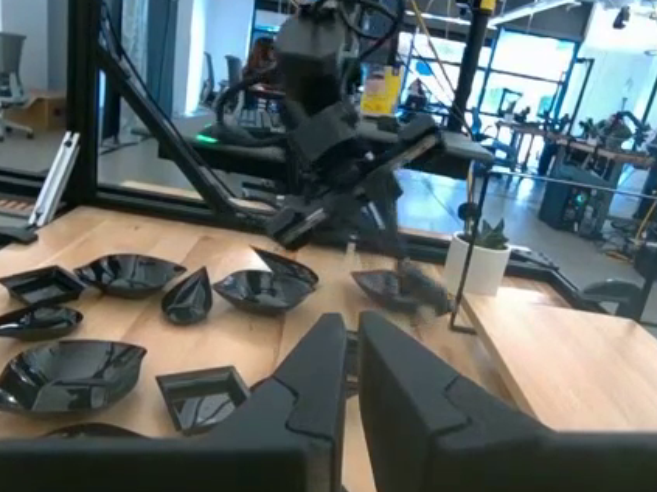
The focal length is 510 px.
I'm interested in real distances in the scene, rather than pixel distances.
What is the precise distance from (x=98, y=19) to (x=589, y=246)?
14.282 feet

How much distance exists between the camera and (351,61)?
484 millimetres

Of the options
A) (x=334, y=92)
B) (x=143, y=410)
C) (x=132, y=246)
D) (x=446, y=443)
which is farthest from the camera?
(x=132, y=246)

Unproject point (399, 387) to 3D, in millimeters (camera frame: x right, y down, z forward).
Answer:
(11, 21, 77)

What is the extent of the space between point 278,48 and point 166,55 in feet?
15.073

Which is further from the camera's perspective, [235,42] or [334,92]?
[235,42]

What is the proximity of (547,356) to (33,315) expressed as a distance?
44.4 cm

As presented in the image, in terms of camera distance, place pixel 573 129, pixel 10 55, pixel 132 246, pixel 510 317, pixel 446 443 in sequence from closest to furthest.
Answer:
pixel 446 443, pixel 510 317, pixel 132 246, pixel 10 55, pixel 573 129

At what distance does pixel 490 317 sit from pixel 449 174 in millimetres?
583

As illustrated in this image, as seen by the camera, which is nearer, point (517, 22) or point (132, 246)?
point (132, 246)

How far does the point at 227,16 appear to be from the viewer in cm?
455.0

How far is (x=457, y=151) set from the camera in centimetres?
103.4

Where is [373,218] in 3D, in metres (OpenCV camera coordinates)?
(0.040, -0.025, 0.457)

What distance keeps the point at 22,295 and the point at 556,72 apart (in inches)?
185.14

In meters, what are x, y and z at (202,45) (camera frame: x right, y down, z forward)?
(-1.167, -1.856, 4.631)

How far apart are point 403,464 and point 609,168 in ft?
15.539

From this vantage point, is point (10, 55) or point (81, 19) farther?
point (10, 55)

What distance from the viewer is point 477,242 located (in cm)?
66.3

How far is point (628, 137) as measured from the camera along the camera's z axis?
4.119 meters

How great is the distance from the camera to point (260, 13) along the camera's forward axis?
14.859ft

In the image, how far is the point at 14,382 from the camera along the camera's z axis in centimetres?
31.6

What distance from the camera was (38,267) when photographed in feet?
1.738

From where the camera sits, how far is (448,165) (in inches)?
40.71
